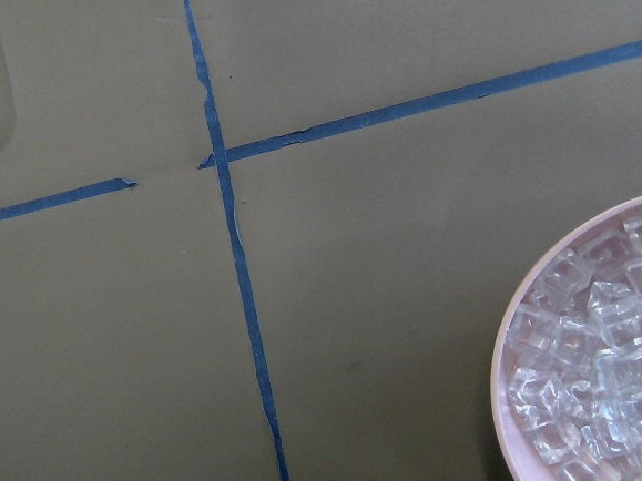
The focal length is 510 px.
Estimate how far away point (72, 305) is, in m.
0.429
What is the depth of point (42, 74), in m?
0.432
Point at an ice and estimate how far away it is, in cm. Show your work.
Position in the image: (613, 306)
Endpoints: (614, 283), (614, 349)
Size in pixels = 349 − 283 = 66 px
Actual size ≈ 3.7 cm
Distance = focal length × actual size / size in pixels = 510 × 3.7 / 66 = 28.6 cm
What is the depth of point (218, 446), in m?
0.398
